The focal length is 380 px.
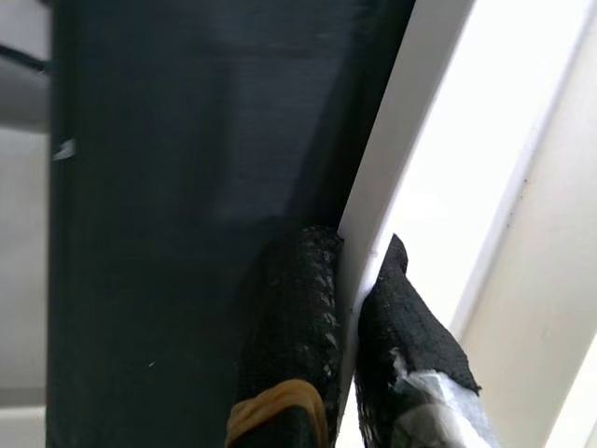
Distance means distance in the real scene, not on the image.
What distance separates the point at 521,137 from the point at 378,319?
10.7 cm

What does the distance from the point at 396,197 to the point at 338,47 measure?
4.5 cm

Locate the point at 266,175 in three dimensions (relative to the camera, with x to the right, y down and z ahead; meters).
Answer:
(-0.008, -0.012, 0.097)

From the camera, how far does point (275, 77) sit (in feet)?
0.300

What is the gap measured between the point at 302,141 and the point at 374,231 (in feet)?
0.118

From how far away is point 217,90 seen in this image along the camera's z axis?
0.296 ft

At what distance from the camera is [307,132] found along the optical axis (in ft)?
0.313

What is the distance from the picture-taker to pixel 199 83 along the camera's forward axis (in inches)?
3.51

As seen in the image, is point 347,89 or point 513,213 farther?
point 513,213

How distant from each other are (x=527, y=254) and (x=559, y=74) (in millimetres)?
65

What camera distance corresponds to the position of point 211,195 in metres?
0.096

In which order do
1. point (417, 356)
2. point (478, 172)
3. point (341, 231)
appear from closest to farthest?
1. point (417, 356)
2. point (341, 231)
3. point (478, 172)

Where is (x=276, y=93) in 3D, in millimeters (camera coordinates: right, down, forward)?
(-6, -31, 92)

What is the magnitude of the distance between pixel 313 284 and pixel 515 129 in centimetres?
10.8

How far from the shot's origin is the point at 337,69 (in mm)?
93

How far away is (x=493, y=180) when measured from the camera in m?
0.135

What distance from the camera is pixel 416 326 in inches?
2.42

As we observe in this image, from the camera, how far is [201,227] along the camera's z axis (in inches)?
3.83

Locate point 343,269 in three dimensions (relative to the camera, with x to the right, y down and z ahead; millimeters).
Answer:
(9, 10, 77)

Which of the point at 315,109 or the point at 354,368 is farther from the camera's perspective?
the point at 315,109

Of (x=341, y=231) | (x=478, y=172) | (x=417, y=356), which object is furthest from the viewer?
(x=478, y=172)

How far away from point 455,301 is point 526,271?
0.029m

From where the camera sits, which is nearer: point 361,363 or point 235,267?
point 361,363
